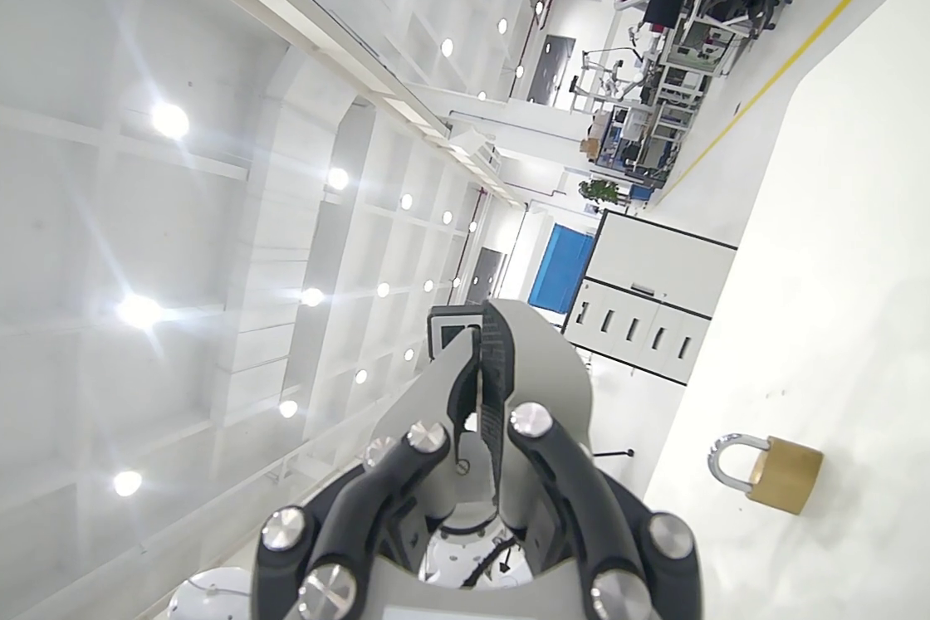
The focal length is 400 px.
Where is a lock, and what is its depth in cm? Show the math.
Position in the image: (770, 471)
Edge pixels: (752, 500), (772, 436)
Span in the image = sqrt((772 - 752)^2 + (500 - 436)^2) = 67 px
Physical span: about 4.3 cm
Depth = focal length * physical span / span in the image = 400 * 4.3 / 67 = 25.7 cm
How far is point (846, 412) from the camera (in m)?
0.224
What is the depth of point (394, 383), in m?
5.968
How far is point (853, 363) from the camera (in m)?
0.231
